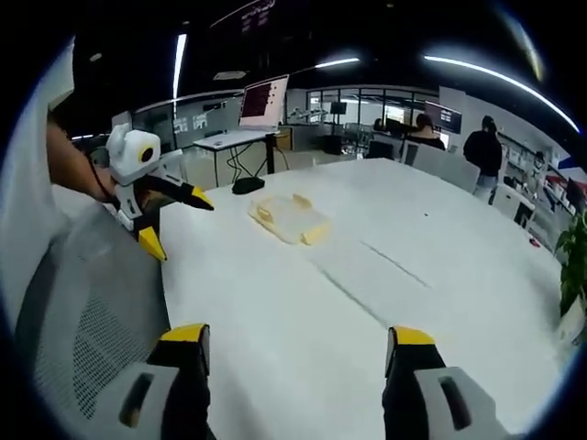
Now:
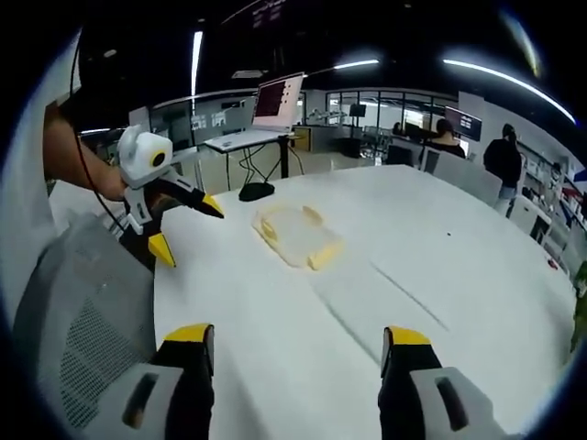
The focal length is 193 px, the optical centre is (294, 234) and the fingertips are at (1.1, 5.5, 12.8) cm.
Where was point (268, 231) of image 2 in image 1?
[264, 215]
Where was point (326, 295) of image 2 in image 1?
[321, 264]
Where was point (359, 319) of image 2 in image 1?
[353, 283]
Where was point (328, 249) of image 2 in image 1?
[318, 228]
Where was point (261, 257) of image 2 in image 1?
[257, 238]
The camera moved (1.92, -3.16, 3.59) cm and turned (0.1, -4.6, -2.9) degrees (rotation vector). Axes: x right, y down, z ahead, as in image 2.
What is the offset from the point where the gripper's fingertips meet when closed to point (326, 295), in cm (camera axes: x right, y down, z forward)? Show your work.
Same point in image 1: (321, 264)
Lens distortion: too large to triangulate
Depth: about 24.6 cm
Right of the camera: about 4.3 cm
Down from the camera: about 8.2 cm
Offset = (right, down, depth) - fingertips = (4.3, 8.2, 24.6) - (1.1, 5.5, 12.8) = (3.2, 2.7, 11.8) cm
Between the fingers? no
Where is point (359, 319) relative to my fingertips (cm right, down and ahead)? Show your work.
Same point in image 1: (353, 283)
Lens distortion: too large to triangulate
Depth: about 21.2 cm
Right of the camera: about 7.9 cm
Down from the camera: about 10.5 cm
Offset = (right, down, depth) - fingertips = (7.9, 10.5, 21.2) - (1.1, 5.5, 12.8) = (6.8, 5.0, 8.4) cm
Between the fingers? no
